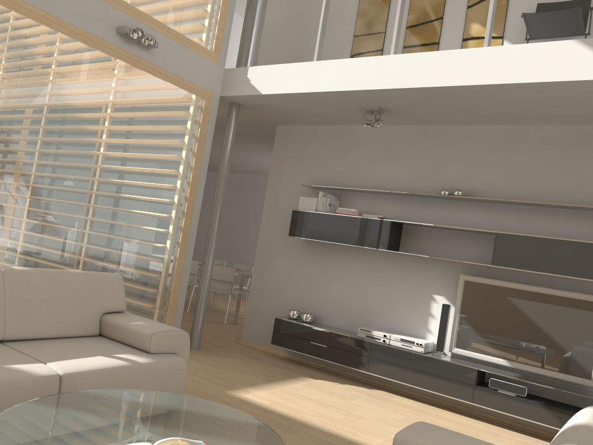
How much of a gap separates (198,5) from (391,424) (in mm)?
4258

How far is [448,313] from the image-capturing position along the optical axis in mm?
4943

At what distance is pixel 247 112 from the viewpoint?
616 centimetres

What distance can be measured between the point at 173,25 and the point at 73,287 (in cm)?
277

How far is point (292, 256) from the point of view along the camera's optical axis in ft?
20.3

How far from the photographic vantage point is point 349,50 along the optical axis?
6111 millimetres

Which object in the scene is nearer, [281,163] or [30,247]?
[30,247]

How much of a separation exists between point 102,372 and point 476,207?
12.0 feet

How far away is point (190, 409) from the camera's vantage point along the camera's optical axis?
2.60 m

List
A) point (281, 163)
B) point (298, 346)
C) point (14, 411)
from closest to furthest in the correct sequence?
point (14, 411) → point (298, 346) → point (281, 163)

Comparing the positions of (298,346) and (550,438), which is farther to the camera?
(298,346)

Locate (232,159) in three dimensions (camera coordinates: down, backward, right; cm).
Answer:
(-118, -1001, -120)

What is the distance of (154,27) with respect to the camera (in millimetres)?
4860

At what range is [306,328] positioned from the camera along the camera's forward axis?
5.59 m

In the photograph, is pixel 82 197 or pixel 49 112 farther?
pixel 82 197

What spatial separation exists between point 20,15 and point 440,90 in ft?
10.7

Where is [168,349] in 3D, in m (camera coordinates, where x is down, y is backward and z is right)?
(0.83, -3.49, -0.84)

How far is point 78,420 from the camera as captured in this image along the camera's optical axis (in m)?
2.23

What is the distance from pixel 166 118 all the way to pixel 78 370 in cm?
288

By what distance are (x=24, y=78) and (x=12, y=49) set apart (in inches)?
8.2

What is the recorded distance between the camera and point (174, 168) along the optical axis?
5.22 meters

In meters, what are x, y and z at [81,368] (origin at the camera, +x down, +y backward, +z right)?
(0.78, -2.86, -1.15)

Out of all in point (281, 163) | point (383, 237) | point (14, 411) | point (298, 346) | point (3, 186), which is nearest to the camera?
point (14, 411)
